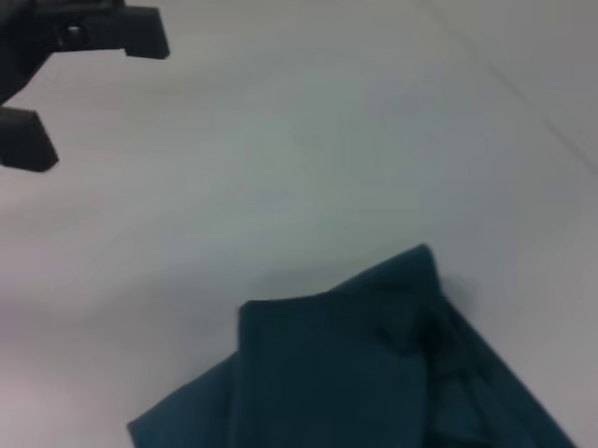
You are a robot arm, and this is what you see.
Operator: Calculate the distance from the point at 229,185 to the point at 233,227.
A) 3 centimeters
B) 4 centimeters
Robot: B
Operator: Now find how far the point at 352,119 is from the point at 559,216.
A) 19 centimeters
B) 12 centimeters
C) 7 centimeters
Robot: A
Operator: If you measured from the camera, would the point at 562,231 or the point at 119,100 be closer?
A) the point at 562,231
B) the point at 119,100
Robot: A
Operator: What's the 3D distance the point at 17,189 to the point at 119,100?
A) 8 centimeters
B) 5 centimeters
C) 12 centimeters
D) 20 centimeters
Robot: C
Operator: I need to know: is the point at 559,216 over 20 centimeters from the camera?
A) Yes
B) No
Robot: A
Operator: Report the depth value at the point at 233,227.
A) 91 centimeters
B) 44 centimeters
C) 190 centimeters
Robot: B
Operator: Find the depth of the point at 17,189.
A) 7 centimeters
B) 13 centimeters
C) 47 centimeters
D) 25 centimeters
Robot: C
